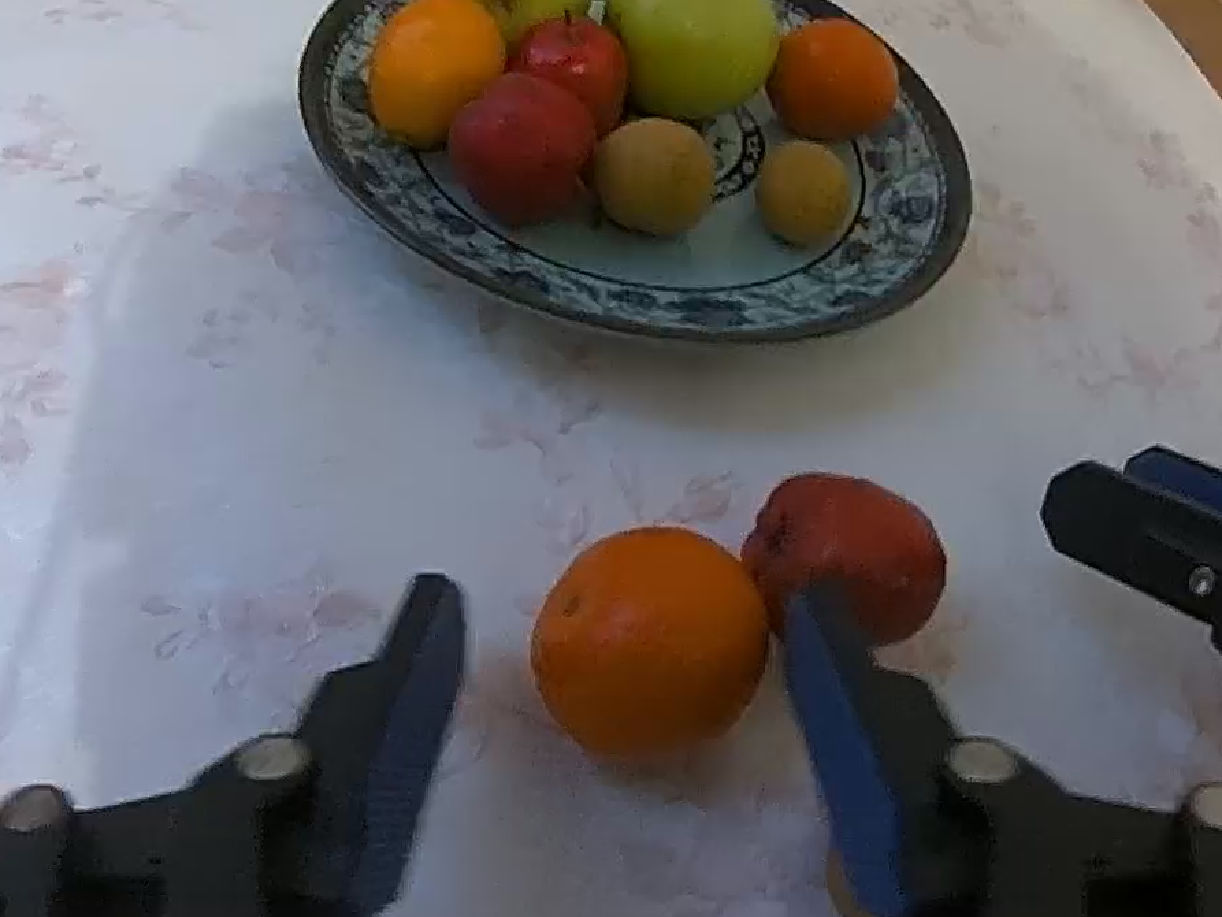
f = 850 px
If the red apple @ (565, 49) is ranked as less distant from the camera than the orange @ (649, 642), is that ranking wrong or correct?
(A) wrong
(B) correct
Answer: A
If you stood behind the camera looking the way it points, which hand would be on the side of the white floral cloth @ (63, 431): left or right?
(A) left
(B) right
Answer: A
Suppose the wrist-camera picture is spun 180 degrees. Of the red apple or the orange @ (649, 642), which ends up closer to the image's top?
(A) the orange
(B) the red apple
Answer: A
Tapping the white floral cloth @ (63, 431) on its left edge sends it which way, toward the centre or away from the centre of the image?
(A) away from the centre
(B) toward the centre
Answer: B
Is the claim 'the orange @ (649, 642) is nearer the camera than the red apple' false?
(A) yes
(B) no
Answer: B
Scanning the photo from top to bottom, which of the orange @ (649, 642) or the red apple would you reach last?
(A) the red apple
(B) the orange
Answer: B
